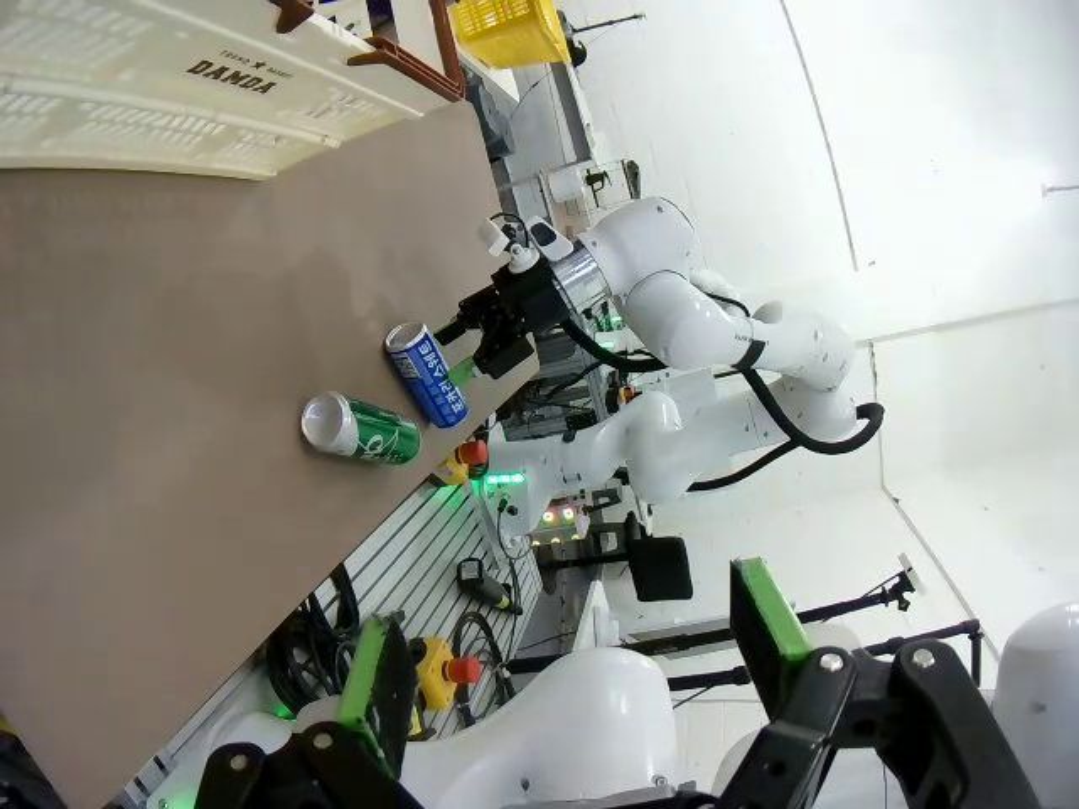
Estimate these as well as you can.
Q1. How wide is one of the cans, so I know how far to open the claw?
A1. About 2.2 inches.

Q2. the depth at the cans?
A2. About 26.9 inches.

